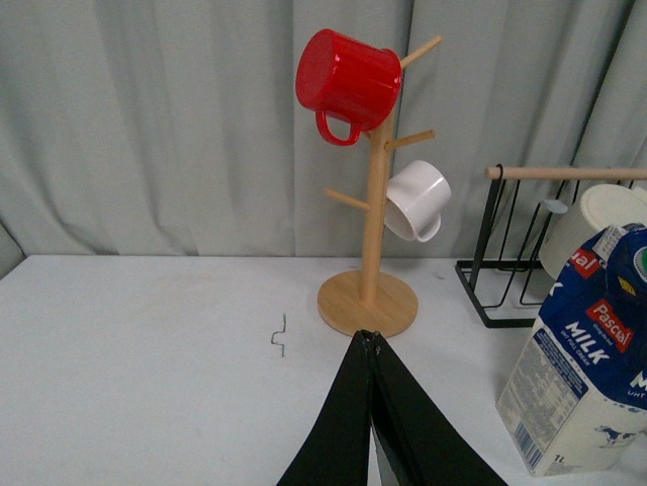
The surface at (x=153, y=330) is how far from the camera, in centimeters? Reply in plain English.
The distance between the lens and the surface at (x=153, y=330) is 47.4 cm.
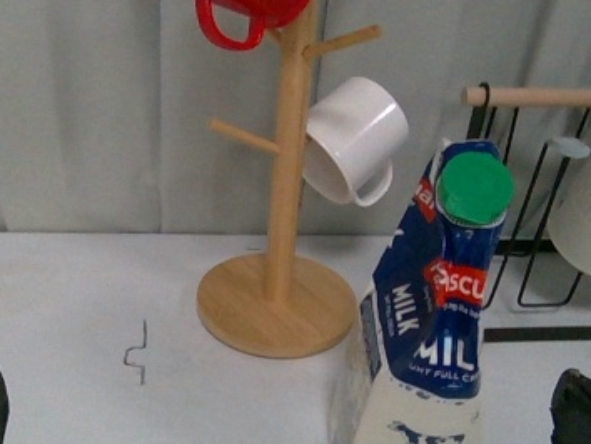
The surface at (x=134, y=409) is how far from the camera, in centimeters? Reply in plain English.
The distance between the lens and the surface at (x=134, y=409) is 42.8 cm.
